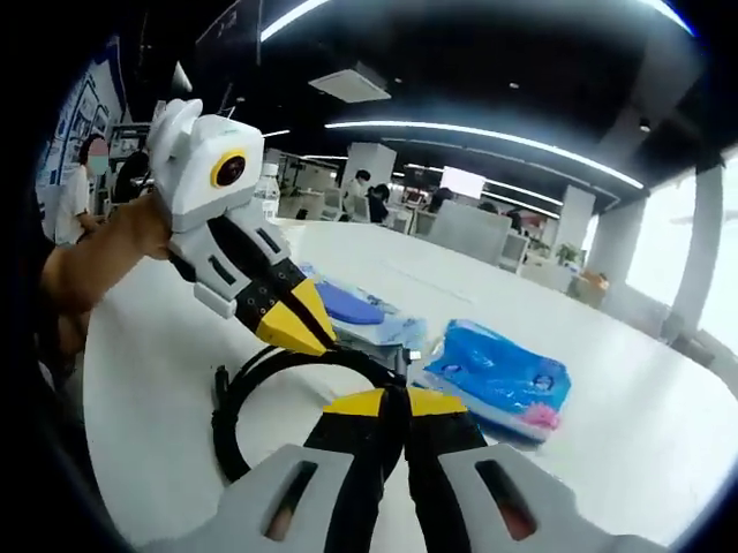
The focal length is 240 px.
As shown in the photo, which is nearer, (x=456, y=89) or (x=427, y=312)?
(x=427, y=312)

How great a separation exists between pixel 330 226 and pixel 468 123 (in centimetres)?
392.9

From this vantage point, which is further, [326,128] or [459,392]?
[326,128]

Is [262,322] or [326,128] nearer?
[262,322]

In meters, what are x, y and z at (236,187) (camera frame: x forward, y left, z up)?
(0.127, 0.102, 0.061)

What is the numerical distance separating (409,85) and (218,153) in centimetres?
387.8

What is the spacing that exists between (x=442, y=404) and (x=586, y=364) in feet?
1.27

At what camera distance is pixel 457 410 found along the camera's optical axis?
84mm

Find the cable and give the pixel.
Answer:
(247, 392)

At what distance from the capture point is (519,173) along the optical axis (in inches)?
175.97

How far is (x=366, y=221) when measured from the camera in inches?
125.04

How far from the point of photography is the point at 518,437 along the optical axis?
0.521 ft

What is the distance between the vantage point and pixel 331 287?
1.089 feet

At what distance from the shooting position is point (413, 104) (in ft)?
10.85

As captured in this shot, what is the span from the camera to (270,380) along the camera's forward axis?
16.6 cm

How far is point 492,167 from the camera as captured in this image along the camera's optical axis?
4571 millimetres

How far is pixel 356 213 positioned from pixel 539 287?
284.8 cm

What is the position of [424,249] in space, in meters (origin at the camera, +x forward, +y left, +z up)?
(0.921, -0.119, 0.119)
